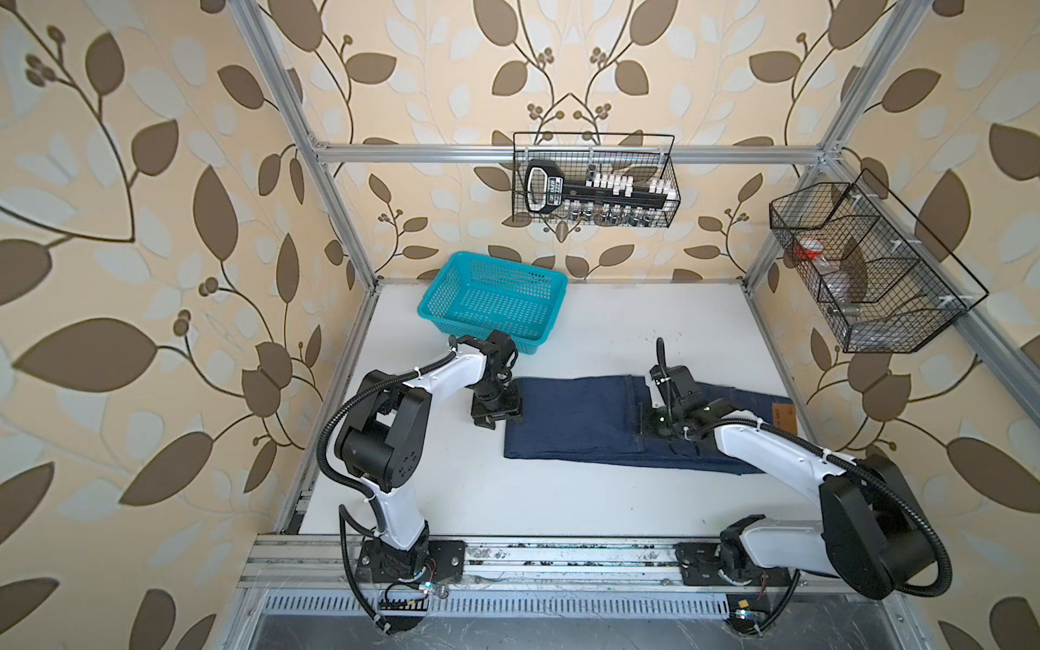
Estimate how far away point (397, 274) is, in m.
1.254
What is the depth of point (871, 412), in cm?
83.9
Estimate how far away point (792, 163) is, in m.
0.974
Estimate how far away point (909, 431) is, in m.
0.727
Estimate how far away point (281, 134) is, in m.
0.880
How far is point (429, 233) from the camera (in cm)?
112.7
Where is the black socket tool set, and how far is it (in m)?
(595, 197), 0.860 m
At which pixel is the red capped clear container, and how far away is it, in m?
(811, 248), 0.823 m
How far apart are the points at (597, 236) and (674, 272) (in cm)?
29.4
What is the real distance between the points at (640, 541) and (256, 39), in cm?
121.2
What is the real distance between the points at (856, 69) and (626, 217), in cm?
53.4
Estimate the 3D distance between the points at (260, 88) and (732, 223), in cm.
115.2
